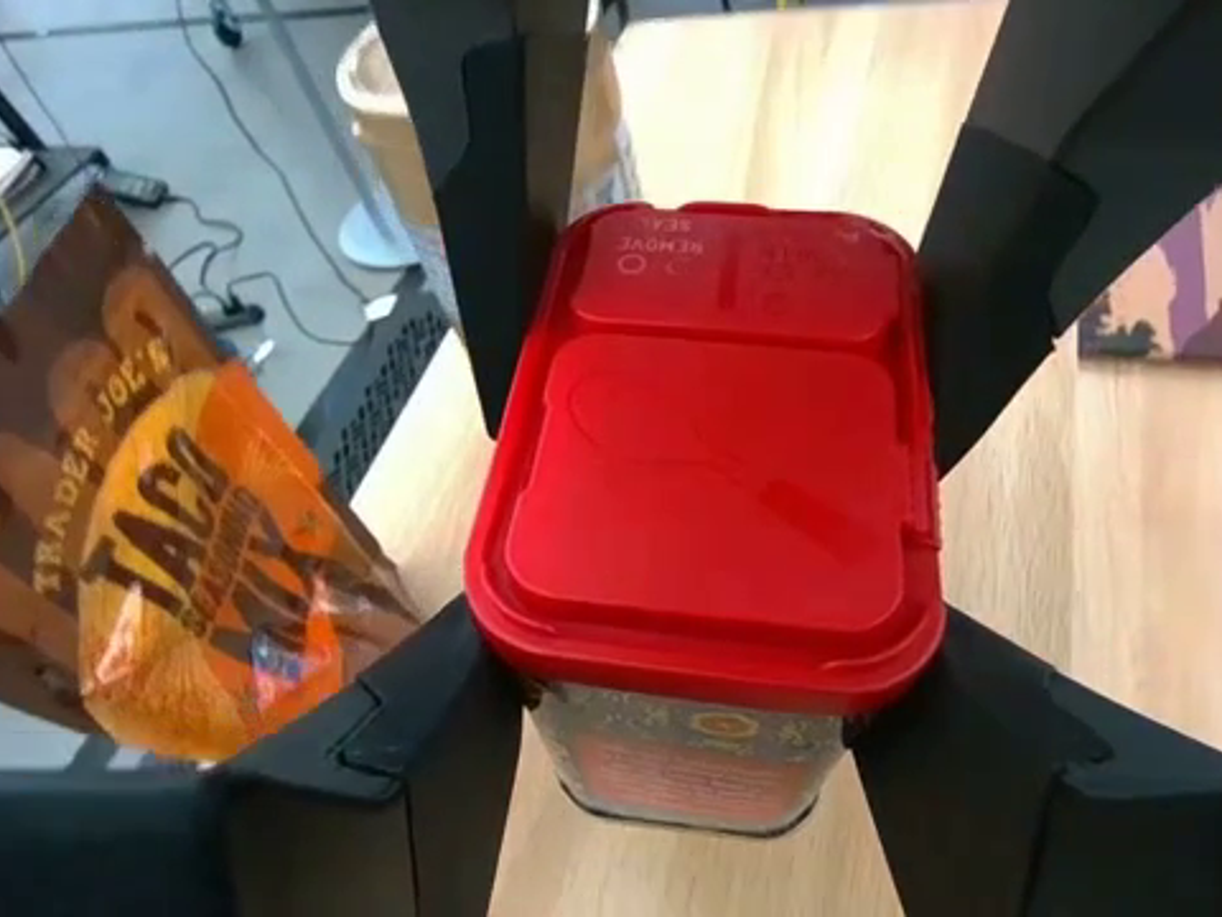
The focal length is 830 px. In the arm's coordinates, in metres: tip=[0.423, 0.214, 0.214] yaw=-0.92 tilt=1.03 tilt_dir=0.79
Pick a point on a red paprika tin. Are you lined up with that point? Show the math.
Red paprika tin: at (709, 594)
Going straight down, the gripper lands at: (686, 610)
Gap right in the picture: about 0.006 m
Gap up in the picture: about -0.016 m
Picture right, in the arm's axes = (cos(yaw), sin(yaw)) = (cos(-0.92), sin(-0.92)) = (0.606, -0.796)
Picture up, in the arm's axes = (-sin(yaw), cos(yaw)) = (0.796, 0.606)
Move = gap right * picture right + gap up * picture up = 0.006 * (0.606, -0.796) + (-0.016) * (0.796, 0.606) = (-0.009, -0.014) m
New position = tip + move = (0.423, 0.214) + (-0.009, -0.014) = (0.414, 0.200) m
Distance to move = sqrt((-0.009)^2 + (-0.014)^2) = 0.017 m
Lined up (within 0.02 m)? 0.017 < 0.02, so yes
